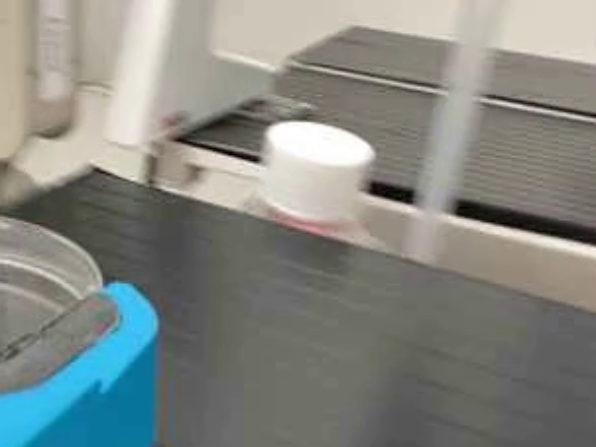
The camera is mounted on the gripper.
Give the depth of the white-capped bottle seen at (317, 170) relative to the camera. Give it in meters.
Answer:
0.330 m
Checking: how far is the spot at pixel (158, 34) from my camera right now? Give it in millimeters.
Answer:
375 mm
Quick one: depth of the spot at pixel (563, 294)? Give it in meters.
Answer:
0.364 m
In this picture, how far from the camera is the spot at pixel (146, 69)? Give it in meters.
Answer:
0.377 m
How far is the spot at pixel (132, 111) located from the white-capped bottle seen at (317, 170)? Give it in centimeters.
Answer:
9.7 cm
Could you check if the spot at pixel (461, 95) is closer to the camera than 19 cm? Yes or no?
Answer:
no
